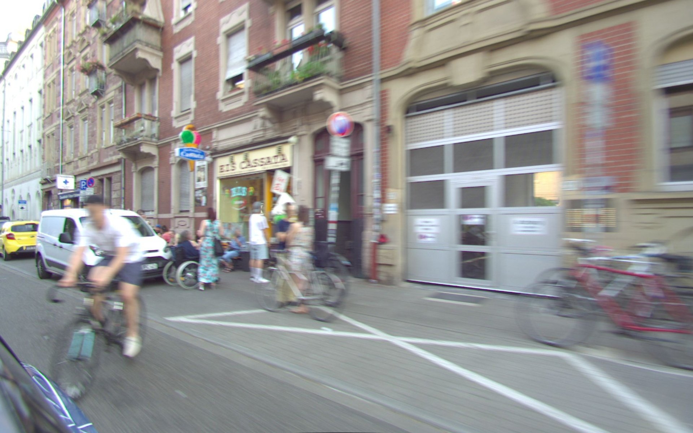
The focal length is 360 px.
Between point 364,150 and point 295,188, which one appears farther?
point 295,188

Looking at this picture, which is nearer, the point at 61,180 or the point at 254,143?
the point at 254,143

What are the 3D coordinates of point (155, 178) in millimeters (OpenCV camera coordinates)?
(-7487, -1437, 14507)

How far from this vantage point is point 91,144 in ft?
63.9

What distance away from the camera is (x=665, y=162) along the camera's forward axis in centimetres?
505

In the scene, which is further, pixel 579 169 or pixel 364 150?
pixel 364 150

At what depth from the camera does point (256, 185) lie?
41.6 ft

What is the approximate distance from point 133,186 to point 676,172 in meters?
17.5

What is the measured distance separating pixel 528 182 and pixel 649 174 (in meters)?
1.60

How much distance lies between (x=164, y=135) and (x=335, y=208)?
330 inches

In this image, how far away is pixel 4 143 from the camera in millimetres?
34995

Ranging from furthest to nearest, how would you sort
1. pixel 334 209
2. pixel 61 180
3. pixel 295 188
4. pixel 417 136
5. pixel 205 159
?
1. pixel 61 180
2. pixel 205 159
3. pixel 334 209
4. pixel 295 188
5. pixel 417 136

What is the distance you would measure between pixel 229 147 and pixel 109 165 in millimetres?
9323

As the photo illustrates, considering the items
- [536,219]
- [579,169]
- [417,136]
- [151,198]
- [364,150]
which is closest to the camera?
[579,169]

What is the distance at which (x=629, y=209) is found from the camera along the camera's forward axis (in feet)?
16.8

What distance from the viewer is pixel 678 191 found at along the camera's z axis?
15.6 ft

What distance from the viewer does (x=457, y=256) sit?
22.7 feet

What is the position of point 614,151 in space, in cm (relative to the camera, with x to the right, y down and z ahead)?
(399, -90, 526)

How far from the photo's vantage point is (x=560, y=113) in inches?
235

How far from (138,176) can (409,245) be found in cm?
1342

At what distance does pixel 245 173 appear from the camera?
35.5ft

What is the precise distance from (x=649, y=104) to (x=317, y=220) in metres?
6.59

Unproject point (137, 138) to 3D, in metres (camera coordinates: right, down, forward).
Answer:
(-8.63, -3.17, 15.26)
